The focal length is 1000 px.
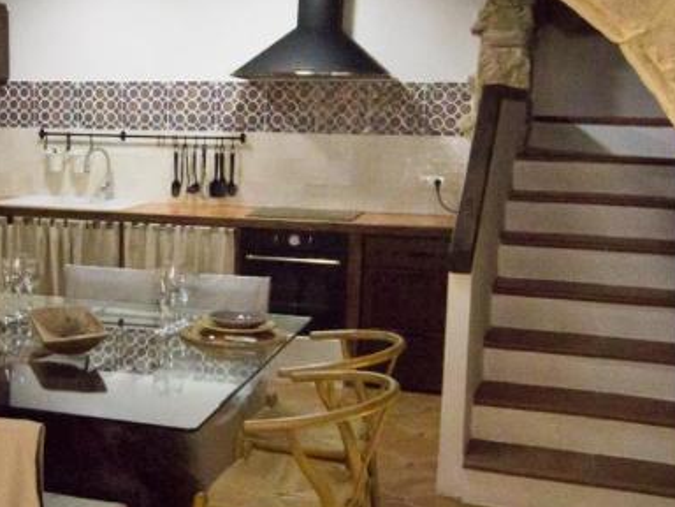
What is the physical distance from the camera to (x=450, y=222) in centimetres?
559

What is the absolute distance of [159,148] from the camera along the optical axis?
641 cm

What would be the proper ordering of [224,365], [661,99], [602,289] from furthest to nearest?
1. [602,289]
2. [224,365]
3. [661,99]

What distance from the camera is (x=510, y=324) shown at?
15.0ft

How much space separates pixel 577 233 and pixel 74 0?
3488 mm

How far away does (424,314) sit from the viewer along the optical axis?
5393 mm

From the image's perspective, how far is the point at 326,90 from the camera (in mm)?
6198

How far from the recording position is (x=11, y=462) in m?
2.03

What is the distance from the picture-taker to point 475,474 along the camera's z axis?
3.93 meters

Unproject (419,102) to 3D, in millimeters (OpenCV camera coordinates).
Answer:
(448, -880, 6079)

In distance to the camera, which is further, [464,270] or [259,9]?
[259,9]

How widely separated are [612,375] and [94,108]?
374 centimetres

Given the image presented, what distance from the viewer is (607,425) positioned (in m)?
4.04

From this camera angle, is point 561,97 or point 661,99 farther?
point 561,97

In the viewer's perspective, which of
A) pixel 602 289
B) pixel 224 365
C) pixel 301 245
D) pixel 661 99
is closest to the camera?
pixel 661 99

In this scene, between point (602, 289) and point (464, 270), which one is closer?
point (464, 270)

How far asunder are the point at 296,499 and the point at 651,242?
2.65 m

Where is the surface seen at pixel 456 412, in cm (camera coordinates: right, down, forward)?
(43, 60, 396)

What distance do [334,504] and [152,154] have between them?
420cm

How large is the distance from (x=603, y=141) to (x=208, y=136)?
229cm

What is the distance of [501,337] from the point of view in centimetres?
442

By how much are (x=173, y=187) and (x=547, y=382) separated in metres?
2.95

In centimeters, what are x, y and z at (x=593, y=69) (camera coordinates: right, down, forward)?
(140, -105, 611)
